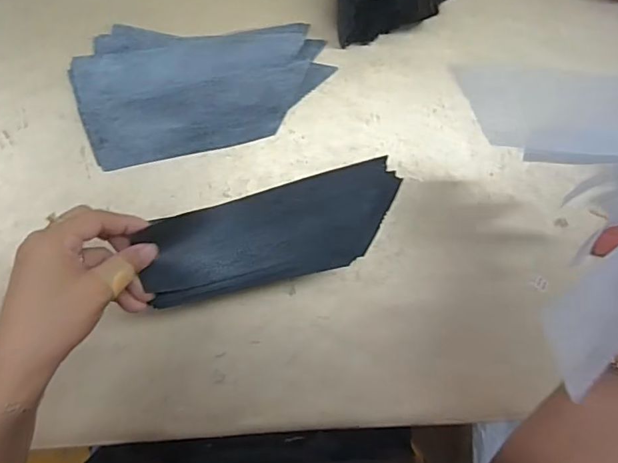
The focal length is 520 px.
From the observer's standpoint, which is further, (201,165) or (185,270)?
(201,165)

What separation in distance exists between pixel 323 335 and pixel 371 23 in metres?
0.27

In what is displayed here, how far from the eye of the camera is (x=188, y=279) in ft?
1.22

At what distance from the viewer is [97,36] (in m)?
0.44

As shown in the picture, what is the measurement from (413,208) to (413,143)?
5.9 cm

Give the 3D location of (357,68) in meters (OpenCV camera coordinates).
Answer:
(0.043, -0.148, 0.477)

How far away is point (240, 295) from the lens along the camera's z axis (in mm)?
452

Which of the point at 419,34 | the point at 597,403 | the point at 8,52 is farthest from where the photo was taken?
the point at 419,34

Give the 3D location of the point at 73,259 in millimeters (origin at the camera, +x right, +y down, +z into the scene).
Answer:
(-147, 17, 311)

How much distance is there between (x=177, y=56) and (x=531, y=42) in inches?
12.75

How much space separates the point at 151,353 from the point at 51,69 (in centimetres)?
26.1

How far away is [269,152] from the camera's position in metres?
0.46

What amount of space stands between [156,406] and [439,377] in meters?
0.25

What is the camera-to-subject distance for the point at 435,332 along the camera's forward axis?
1.554 feet

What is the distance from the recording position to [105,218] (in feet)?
1.10

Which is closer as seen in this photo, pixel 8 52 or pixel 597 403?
pixel 597 403

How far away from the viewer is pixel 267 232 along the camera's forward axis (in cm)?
38.7

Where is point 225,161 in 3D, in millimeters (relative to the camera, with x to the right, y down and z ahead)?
(-74, -62, 456)

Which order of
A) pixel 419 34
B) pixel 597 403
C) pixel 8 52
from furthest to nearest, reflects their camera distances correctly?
pixel 419 34
pixel 8 52
pixel 597 403

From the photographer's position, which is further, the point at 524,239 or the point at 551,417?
the point at 524,239

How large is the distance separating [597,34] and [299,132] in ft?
0.97

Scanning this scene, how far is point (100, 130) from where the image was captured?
1.397ft

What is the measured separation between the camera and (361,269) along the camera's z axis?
0.47 meters
